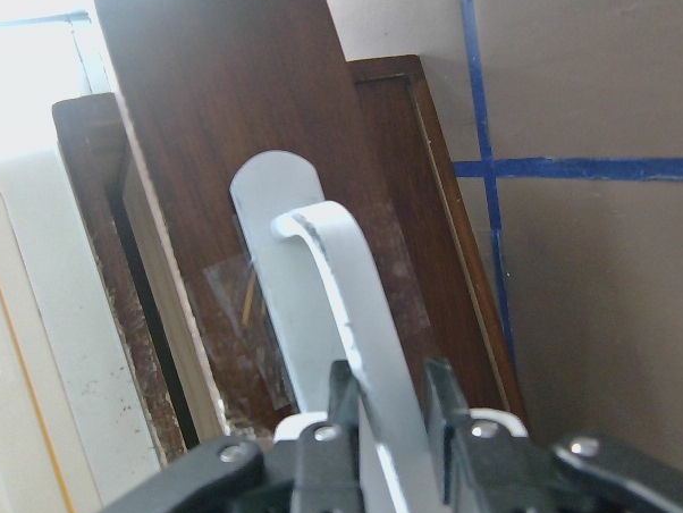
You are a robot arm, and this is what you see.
Q1. As seen in the photo, which lies farther from the camera: point x=167, y=490 or the white bar near x=335, y=289?
A: point x=167, y=490
B: the white bar near x=335, y=289
A1. B

Q2. What distance separates point x=561, y=101 from the camera?
A: 16 in
B: 5 in
C: 3 in
D: 9 in
A2. D

Q3. how far away is point x=166, y=171 from the camera in this shot
A: 9 in
B: 4 in
C: 12 in
D: 6 in
A3. D

Q4. which is deeper point x=347, y=479 or point x=395, y=95
A: point x=347, y=479
B: point x=395, y=95
A4. B

Q5. What's the z-distance of point x=322, y=15 from the camera?
A: 11 in
B: 7 in
A5. B

Q6. Would you say point x=201, y=307 lies more than 4 in from where the camera is?
A: No
B: Yes
A6. B

Q7. How far do you reckon point x=347, y=479 is from the white bar near x=335, y=289? (Unit: inches) No need to be exact.
A7. 2 in

Q8. What's the straight distance from point x=322, y=15 over to point x=561, y=101?
A: 5 in
B: 10 in
A8. A

